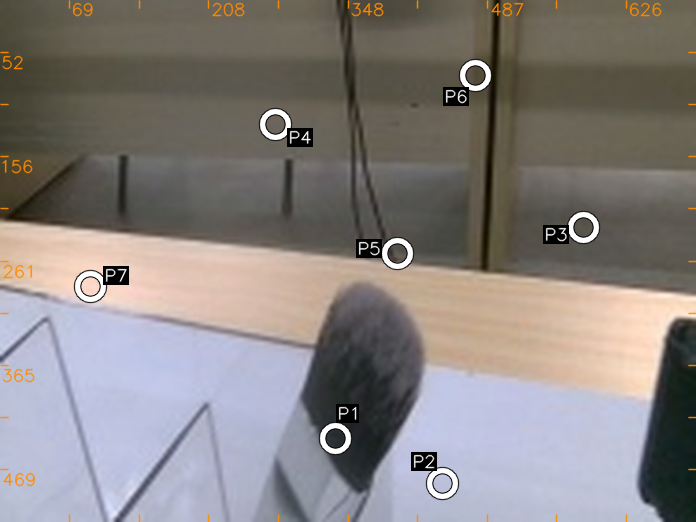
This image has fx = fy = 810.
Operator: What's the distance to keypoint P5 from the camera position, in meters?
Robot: 1.64
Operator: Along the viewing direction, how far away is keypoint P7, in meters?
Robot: 0.41
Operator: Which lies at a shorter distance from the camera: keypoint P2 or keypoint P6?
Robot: keypoint P2
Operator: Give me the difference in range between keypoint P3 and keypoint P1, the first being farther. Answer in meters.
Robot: 1.58
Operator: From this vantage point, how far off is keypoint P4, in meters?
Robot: 1.49
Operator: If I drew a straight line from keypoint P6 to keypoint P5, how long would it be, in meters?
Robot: 0.40
